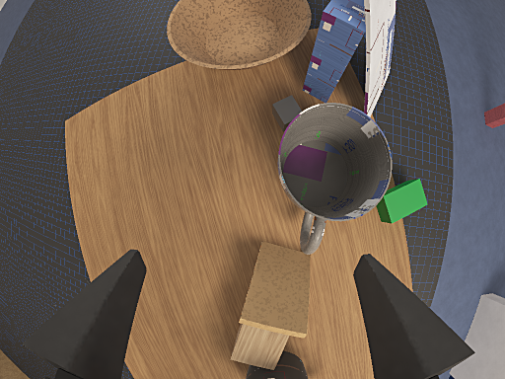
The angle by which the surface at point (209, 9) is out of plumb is 32°.
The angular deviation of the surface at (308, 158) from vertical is 90°.
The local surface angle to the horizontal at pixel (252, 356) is 0°.
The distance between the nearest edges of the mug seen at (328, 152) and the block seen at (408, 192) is 3.4 centimetres.
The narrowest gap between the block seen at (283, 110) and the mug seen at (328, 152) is 1.8 centimetres.
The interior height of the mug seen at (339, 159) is 8.8 centimetres.
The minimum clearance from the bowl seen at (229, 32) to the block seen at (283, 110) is 4.2 centimetres.
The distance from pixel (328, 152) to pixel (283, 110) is 6.8 centimetres.
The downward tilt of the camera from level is 85°.
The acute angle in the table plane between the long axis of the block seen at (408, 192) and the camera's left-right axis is 21°.
